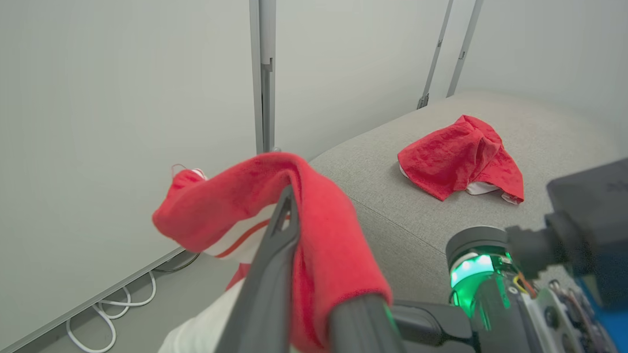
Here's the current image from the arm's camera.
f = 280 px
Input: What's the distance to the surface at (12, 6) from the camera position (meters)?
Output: 0.338 meters
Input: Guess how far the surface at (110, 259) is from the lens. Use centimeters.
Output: 58.7 centimeters
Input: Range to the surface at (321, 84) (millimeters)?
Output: 873 millimeters
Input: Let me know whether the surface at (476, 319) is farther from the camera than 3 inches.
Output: Yes
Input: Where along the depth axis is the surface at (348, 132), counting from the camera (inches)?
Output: 44.0 inches
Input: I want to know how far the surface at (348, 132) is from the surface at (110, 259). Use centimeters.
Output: 85.6 centimeters
